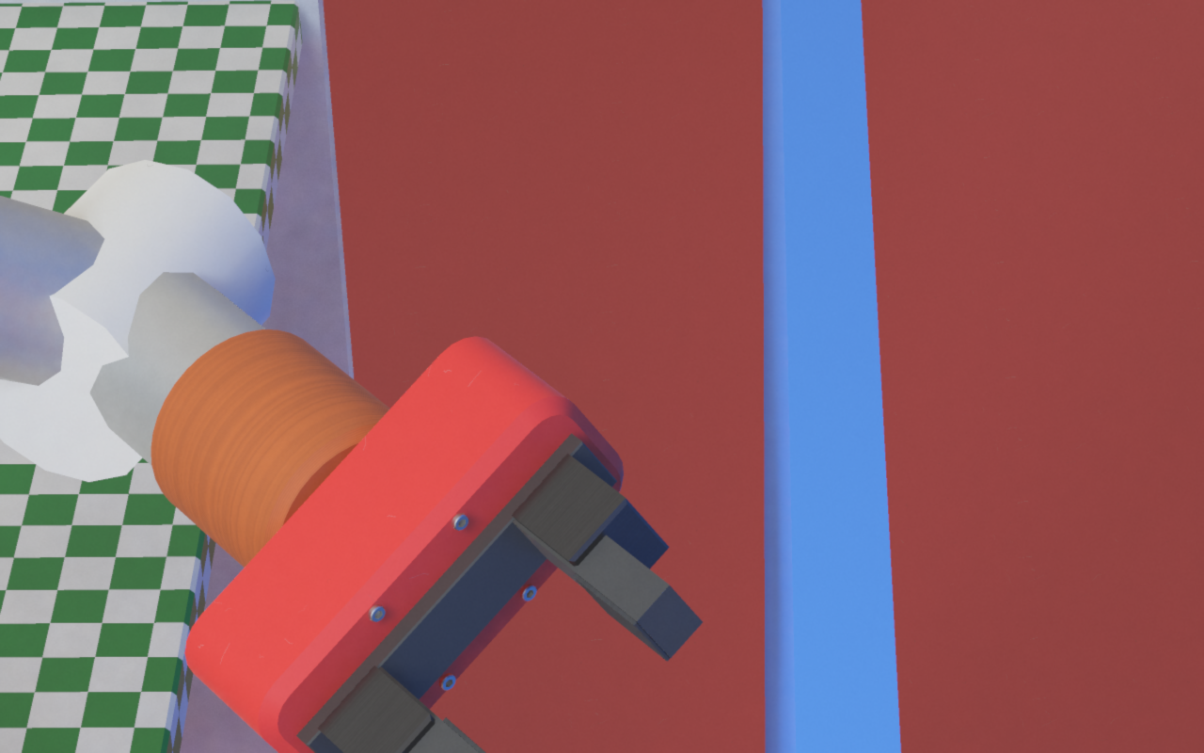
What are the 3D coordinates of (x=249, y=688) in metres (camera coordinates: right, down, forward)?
(-0.097, 0.086, 1.049)

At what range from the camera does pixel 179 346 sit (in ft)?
3.718

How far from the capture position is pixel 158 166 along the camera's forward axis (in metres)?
1.198

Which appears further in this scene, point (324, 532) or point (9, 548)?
point (9, 548)

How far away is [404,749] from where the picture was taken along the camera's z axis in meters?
1.030

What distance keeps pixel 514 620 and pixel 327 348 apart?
624 mm

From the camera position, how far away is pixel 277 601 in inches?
41.72

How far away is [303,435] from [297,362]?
0.036 meters

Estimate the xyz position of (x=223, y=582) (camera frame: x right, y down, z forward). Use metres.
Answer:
(-0.221, 0.120, 2.228)

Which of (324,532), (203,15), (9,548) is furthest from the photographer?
(203,15)

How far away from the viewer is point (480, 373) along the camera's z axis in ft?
3.514

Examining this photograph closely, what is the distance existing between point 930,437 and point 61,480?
1298mm

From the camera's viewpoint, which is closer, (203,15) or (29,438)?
(29,438)

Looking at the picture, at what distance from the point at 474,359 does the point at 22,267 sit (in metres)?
0.152

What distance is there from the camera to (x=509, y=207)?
123.58 inches

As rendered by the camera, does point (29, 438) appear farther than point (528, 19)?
No

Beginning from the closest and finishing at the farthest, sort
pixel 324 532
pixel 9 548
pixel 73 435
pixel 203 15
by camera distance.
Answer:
pixel 324 532, pixel 73 435, pixel 9 548, pixel 203 15

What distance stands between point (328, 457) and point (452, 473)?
0.142 ft

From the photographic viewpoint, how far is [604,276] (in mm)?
3056

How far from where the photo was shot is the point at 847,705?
0.742 meters

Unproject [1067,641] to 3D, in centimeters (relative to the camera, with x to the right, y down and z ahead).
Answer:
(32.6, 18.5, 267.9)

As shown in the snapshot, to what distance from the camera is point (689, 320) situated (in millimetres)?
3003

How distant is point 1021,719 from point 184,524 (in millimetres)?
1092
